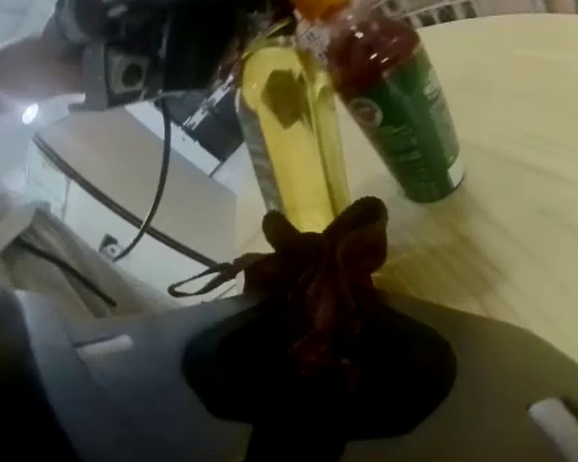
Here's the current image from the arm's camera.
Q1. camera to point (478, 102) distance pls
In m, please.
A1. 0.11 meters.

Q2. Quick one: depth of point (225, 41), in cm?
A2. 10 centimeters.

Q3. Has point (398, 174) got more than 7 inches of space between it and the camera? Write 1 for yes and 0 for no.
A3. 0

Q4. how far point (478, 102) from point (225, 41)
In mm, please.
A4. 230 millimeters.

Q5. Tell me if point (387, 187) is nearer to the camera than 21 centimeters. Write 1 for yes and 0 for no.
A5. 1

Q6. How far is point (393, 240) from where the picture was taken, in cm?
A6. 14 centimeters.

